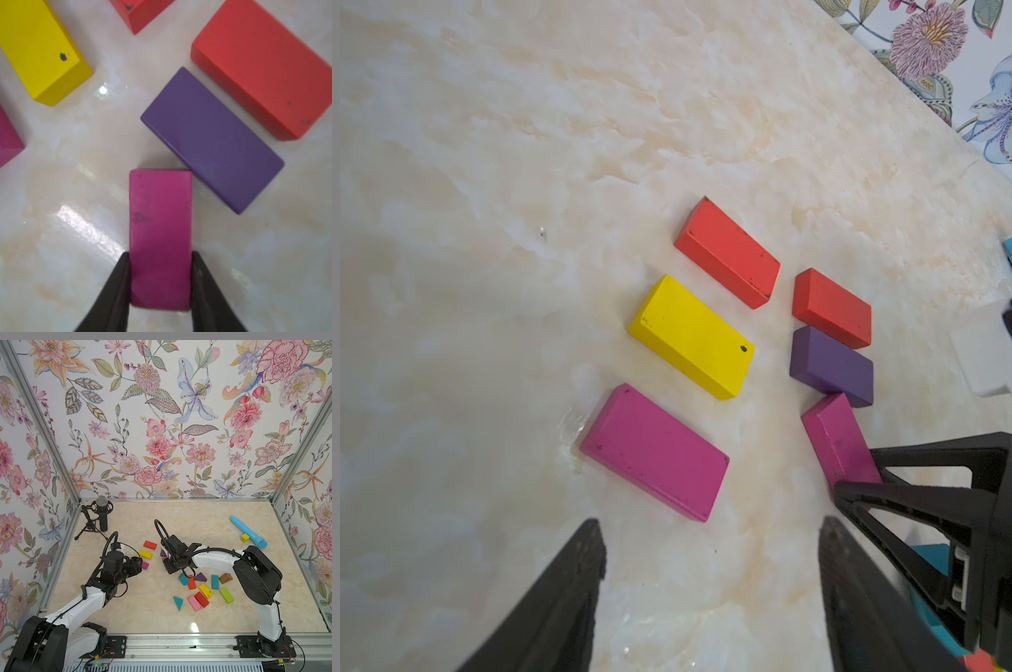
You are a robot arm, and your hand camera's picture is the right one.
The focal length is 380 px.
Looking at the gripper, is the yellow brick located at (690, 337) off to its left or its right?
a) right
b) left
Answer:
b
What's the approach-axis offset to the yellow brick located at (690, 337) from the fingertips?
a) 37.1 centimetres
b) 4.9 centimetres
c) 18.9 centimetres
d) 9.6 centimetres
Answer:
d
